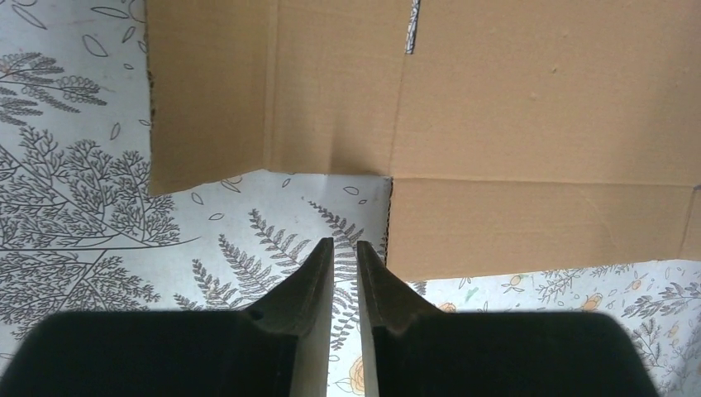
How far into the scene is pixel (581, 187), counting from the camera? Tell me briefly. Looks like 23.1 cm.
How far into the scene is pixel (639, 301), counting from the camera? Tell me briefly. Looks like 30.2 cm.
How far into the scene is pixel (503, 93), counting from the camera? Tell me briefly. Looks like 19.1 cm.
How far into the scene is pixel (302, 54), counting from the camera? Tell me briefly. Looks like 15.5 cm.
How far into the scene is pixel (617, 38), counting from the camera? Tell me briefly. Looks like 20.2 cm.
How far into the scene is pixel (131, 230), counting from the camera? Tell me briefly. Looks like 15.8 cm.
